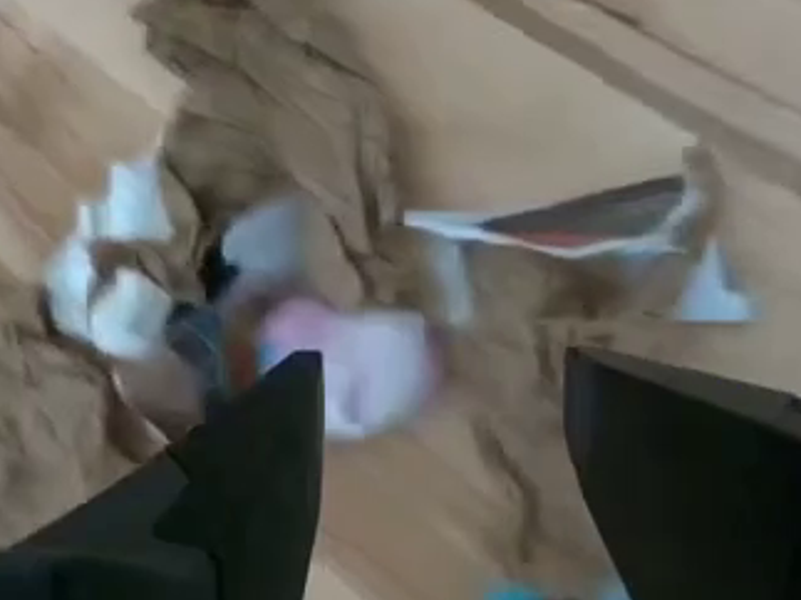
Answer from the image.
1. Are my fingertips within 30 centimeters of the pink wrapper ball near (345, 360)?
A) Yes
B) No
A)
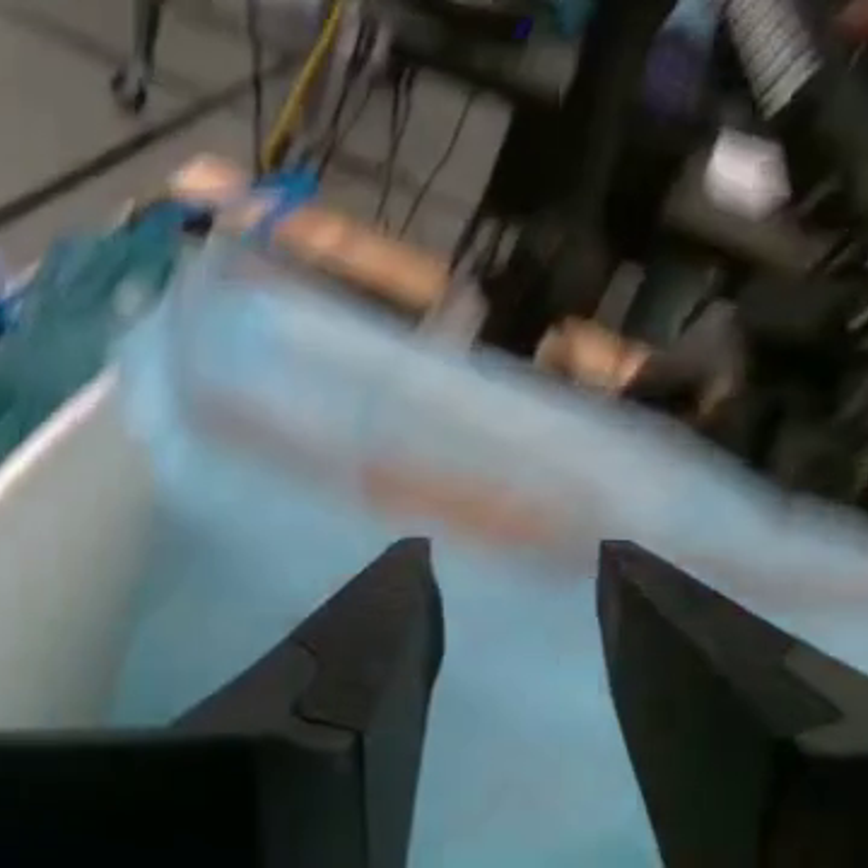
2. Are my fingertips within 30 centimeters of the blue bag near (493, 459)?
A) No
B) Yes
B)
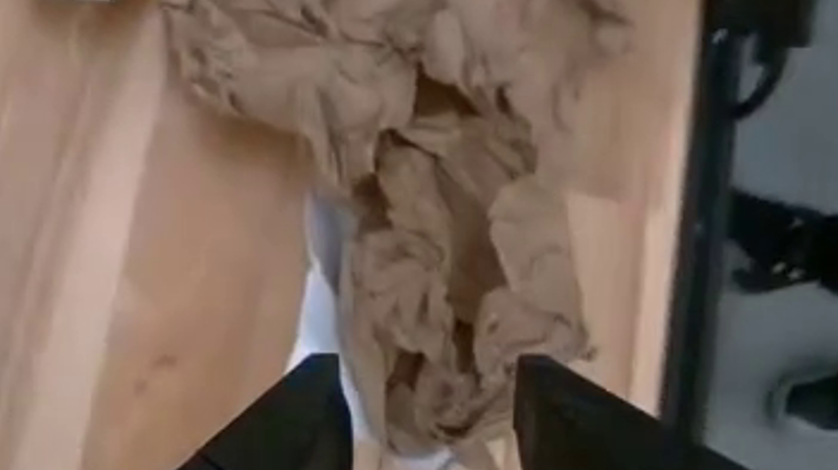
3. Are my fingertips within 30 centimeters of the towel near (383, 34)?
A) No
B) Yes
B)
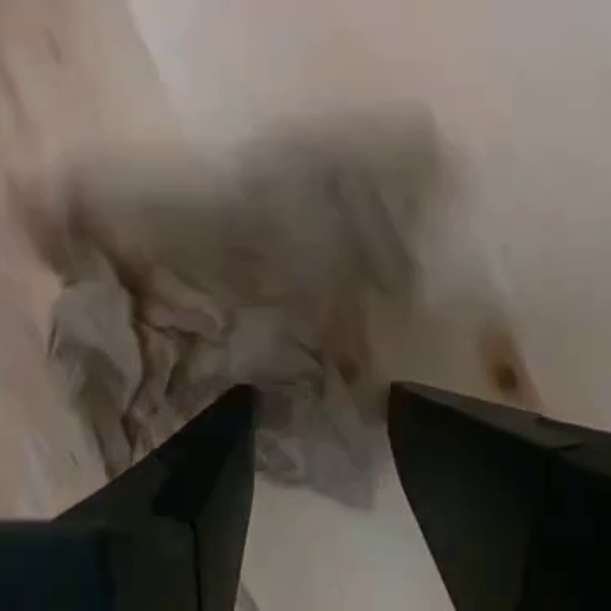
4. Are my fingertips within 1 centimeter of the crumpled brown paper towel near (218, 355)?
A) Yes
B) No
B)
